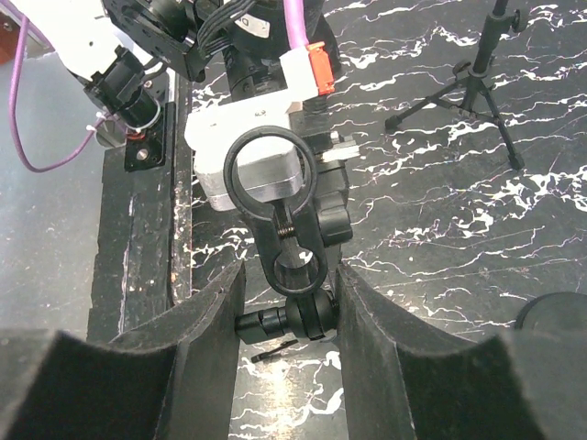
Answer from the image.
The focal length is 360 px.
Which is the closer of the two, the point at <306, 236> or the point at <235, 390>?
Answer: The point at <306, 236>
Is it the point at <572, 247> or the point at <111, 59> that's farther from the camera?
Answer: The point at <111, 59>
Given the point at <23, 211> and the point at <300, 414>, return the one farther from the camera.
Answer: The point at <23, 211>
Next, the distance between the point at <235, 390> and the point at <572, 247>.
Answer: ~422 millimetres
